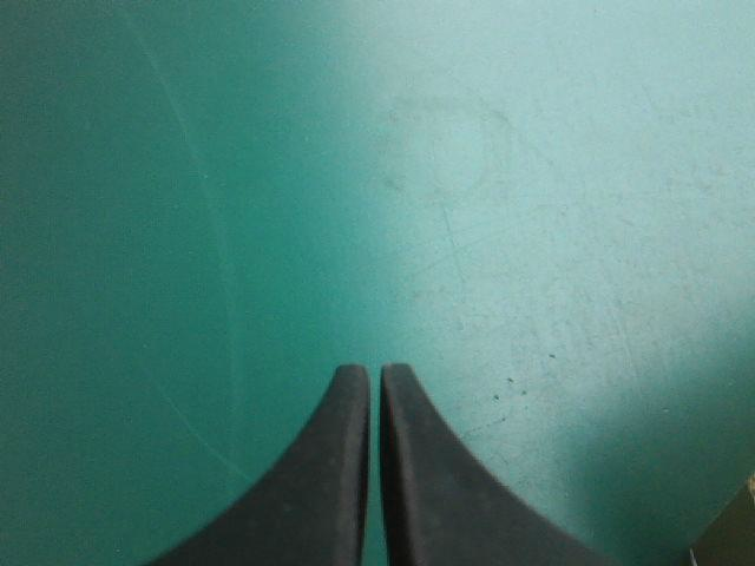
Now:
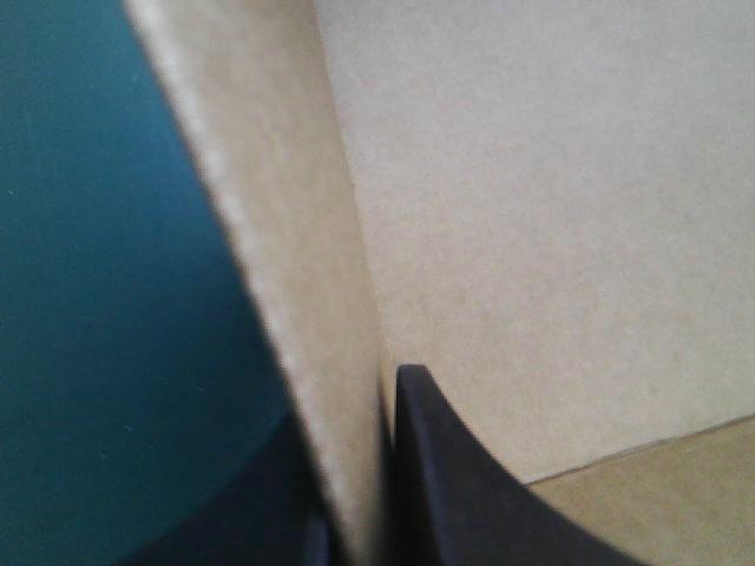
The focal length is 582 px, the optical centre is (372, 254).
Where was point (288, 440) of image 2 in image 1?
on the gripper
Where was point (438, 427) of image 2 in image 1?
on the gripper
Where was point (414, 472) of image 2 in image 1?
on the gripper
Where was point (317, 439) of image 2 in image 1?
moved
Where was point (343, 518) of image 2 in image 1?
moved
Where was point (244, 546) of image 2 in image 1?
on the gripper
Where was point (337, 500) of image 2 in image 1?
moved
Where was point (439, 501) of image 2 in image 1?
on the gripper
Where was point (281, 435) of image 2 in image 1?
on the gripper
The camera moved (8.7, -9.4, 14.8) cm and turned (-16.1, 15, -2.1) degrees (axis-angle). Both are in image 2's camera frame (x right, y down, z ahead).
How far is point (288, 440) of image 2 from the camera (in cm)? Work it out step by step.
Match in image 1: it moves with the camera, so can't triangulate
Depth by eye ~ 8.6 cm
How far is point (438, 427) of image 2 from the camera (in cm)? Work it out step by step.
Match in image 1: it moves with the camera, so can't triangulate
Depth by eye ~ 9.0 cm
